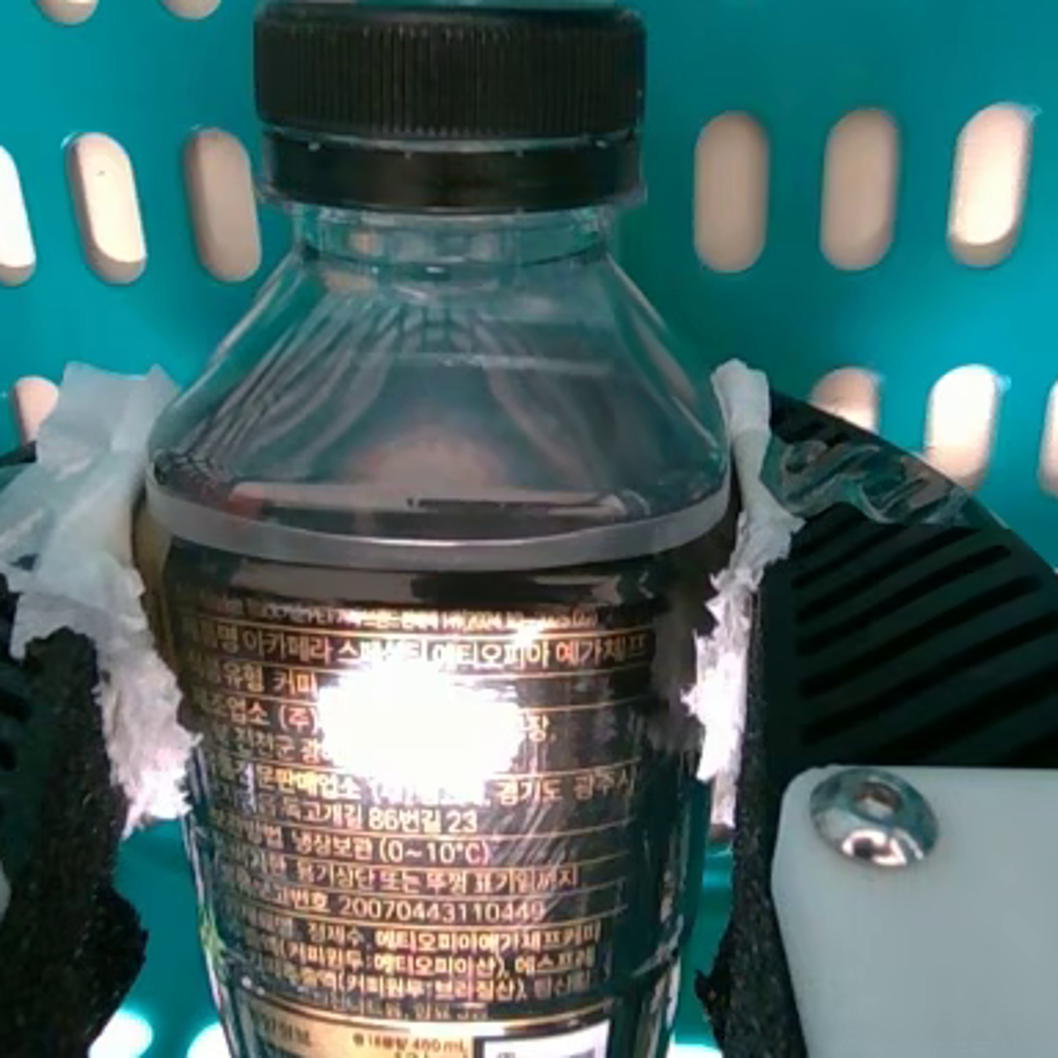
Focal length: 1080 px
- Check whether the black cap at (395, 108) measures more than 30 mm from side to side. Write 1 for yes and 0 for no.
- 0
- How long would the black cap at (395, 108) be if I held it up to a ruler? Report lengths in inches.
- 1.4 in
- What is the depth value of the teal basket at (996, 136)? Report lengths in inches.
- 5.8 in
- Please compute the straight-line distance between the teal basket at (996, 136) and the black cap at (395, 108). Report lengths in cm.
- 9.4 cm
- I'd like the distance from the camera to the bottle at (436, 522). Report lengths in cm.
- 9.4 cm
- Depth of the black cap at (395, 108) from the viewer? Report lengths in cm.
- 9.4 cm
